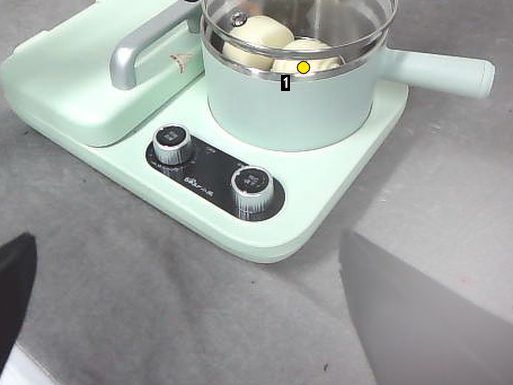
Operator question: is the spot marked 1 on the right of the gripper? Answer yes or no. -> yes
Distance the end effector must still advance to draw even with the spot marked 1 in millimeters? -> 275
